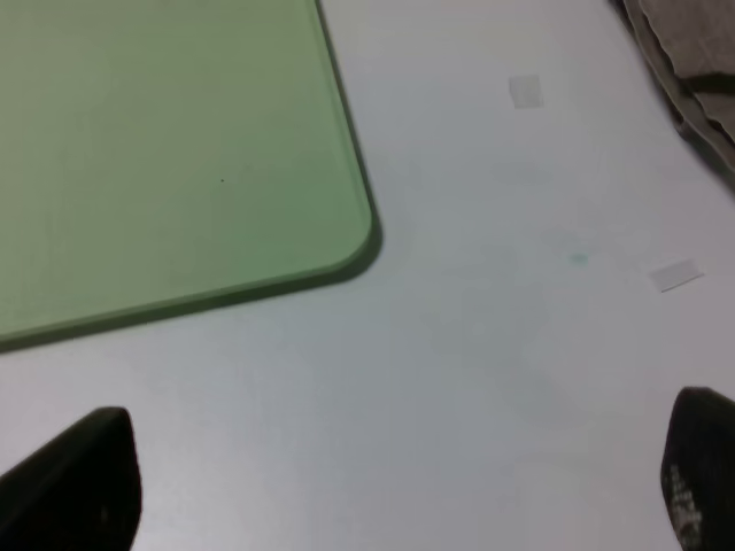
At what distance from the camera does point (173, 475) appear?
about 14 inches
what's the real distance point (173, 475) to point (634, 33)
about 16 inches
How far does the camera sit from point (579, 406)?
about 14 inches
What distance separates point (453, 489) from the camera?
about 13 inches
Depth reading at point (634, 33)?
about 19 inches
